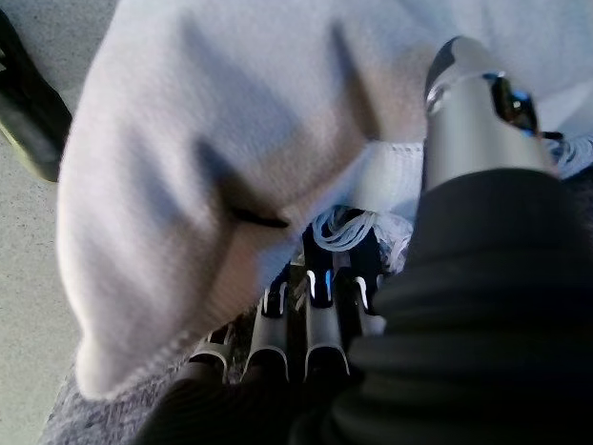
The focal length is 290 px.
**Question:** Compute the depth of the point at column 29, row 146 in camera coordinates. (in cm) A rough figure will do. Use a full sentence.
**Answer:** The point at column 29, row 146 appears at a camera distance of 32 cm.

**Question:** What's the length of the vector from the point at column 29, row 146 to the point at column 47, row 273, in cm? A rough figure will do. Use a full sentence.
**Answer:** The estimated distance from the point at column 47, row 273 to the point at column 29, row 146 is 16 cm.

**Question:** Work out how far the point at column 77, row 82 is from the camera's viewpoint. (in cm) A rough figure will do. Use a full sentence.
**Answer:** The z-distance from the camera to the point at column 77, row 82 is 33 cm.

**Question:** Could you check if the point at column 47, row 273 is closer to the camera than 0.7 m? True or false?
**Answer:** true

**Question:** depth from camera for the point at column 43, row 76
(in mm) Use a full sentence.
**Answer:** The point at column 43, row 76 appears at a camera distance of 317 mm.

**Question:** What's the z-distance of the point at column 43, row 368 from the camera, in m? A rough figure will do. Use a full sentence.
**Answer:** Relative to the camera, the point at column 43, row 368 sits at a depth of 0.41 m.

